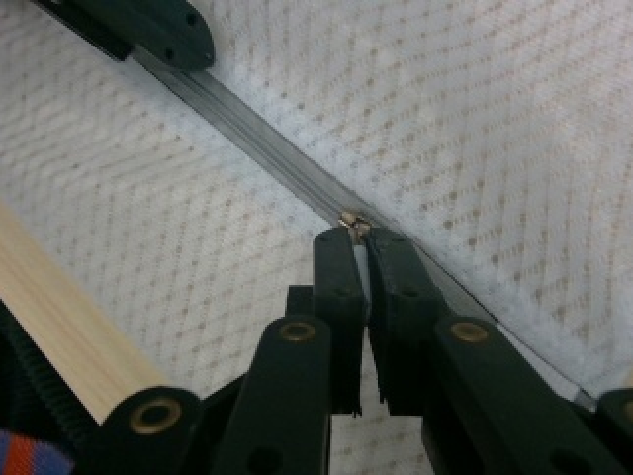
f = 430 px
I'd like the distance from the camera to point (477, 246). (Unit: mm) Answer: 116 mm.
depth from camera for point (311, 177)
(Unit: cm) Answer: 12.7 cm.
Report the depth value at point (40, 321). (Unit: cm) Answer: 14.8 cm.
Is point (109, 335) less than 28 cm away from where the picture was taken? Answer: Yes.
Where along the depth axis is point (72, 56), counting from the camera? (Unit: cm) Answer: 14.9 cm.
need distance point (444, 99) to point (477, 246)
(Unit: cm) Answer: 4.2 cm.
